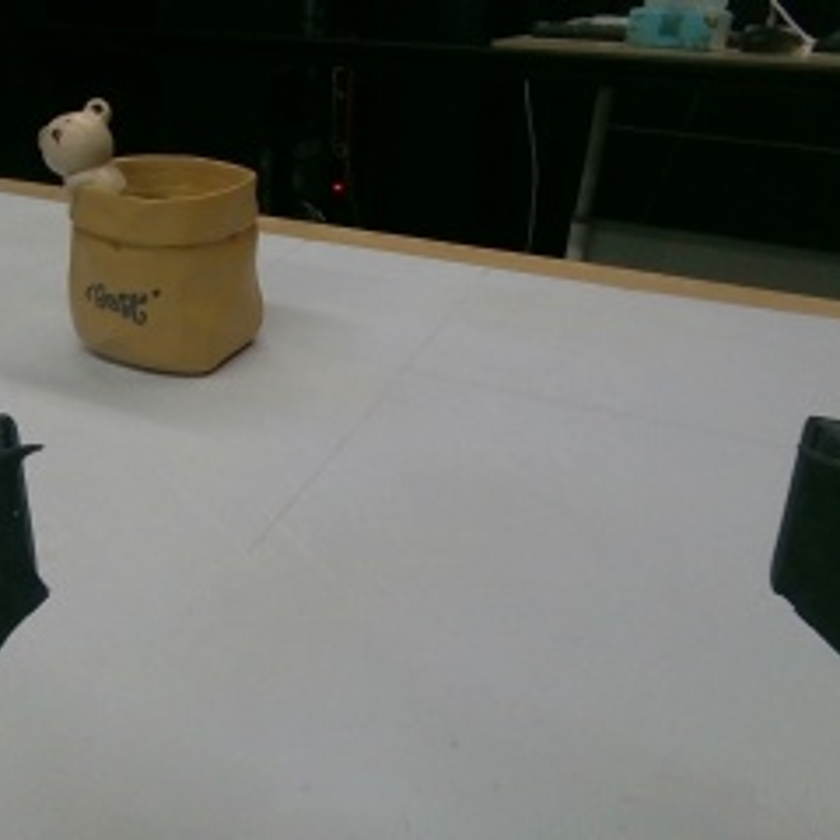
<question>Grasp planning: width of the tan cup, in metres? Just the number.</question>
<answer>0.076</answer>
